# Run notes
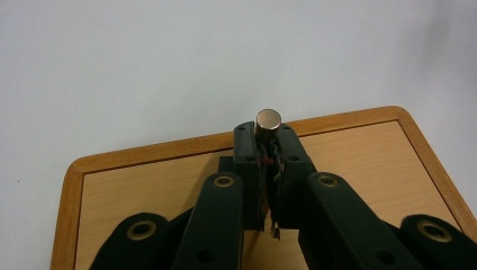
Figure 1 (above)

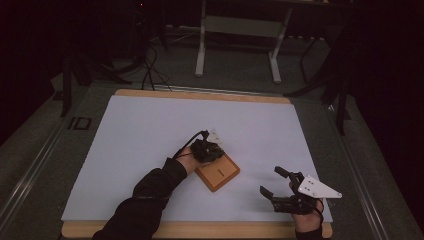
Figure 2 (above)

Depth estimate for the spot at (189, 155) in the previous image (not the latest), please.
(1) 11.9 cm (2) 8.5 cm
1
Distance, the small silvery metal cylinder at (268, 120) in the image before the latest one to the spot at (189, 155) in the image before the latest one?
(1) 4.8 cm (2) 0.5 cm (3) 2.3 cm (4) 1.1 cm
1
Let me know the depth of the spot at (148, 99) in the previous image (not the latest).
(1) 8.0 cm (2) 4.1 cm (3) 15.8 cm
3
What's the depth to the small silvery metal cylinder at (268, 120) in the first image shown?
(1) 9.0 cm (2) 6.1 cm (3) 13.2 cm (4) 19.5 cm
1
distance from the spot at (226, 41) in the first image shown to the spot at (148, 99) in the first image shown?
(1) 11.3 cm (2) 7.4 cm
2
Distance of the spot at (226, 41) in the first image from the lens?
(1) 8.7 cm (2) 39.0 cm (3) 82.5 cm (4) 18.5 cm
4
